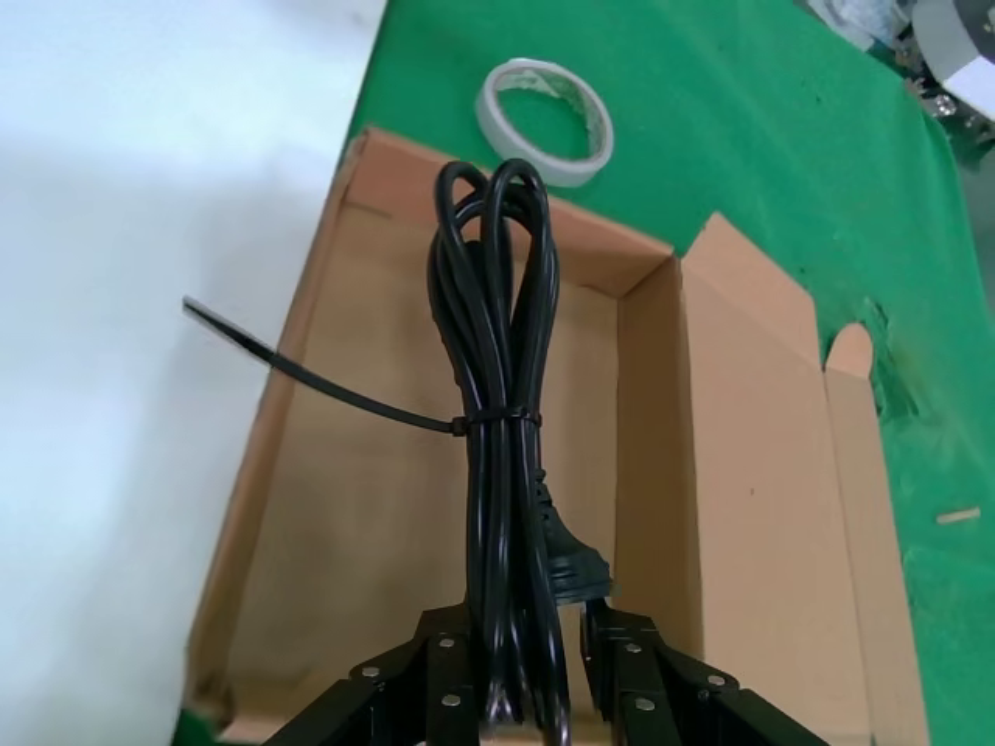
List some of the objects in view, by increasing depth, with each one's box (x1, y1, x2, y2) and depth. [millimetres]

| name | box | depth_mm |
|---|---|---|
| brown cardboard box | [188, 132, 871, 743] | 295 |
| white tape roll | [476, 58, 614, 186] | 402 |

